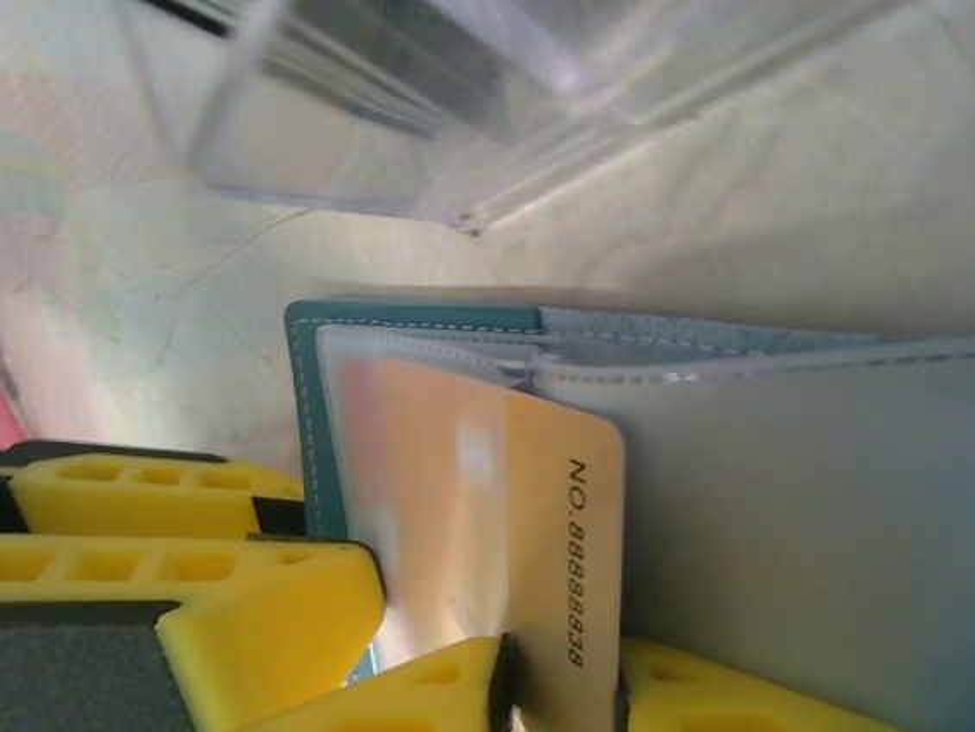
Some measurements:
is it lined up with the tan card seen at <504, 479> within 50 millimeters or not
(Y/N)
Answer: Y
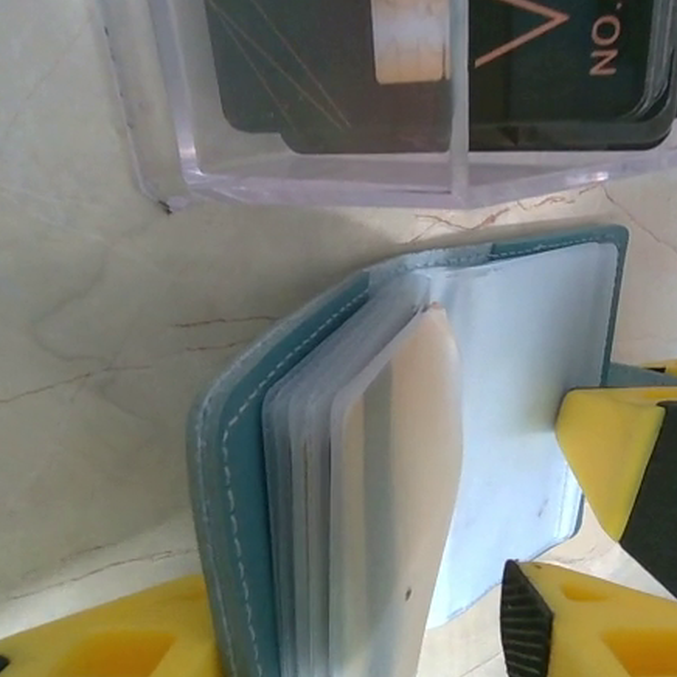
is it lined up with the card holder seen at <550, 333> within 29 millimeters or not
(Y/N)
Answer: N
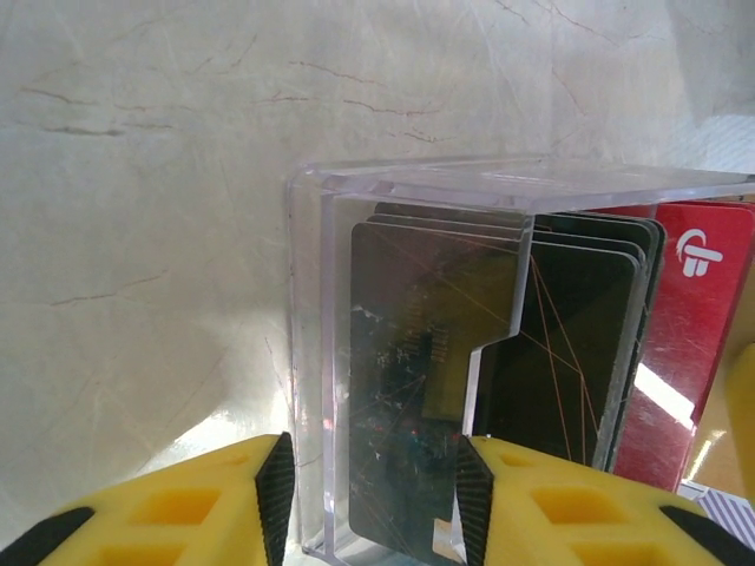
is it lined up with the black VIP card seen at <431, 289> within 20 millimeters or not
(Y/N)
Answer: N
